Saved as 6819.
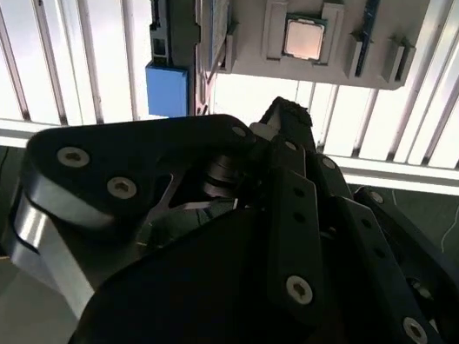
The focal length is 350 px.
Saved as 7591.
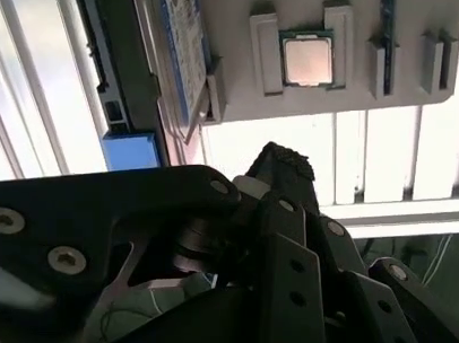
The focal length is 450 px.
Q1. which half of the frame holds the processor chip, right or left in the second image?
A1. Right

